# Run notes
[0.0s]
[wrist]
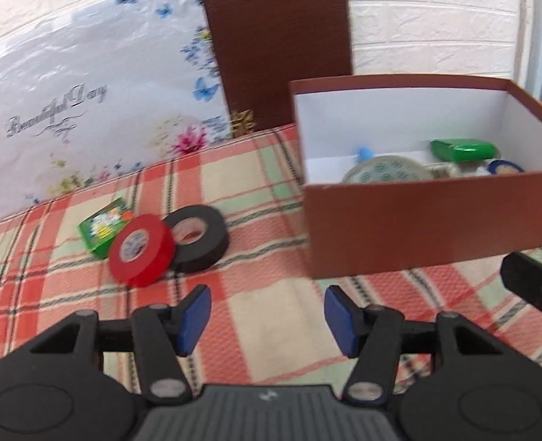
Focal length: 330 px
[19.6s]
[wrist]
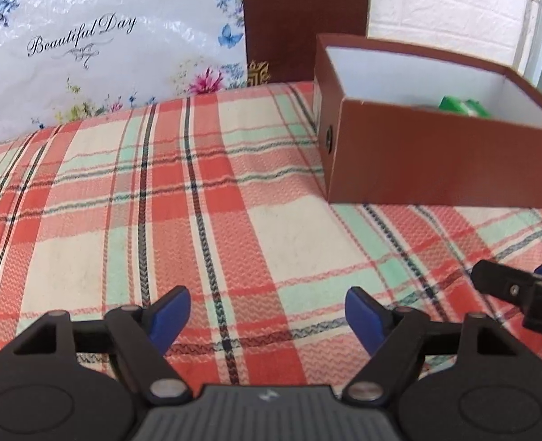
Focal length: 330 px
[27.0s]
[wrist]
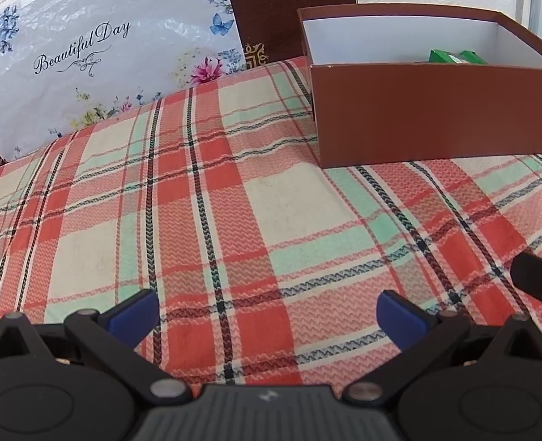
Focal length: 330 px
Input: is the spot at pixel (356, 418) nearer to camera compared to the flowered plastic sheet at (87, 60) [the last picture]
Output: yep
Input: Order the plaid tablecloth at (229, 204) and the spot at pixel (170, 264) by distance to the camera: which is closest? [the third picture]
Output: the spot at pixel (170, 264)
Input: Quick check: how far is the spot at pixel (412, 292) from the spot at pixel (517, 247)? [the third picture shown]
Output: 9.9 cm
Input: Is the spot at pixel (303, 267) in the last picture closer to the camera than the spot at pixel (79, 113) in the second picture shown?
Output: yep
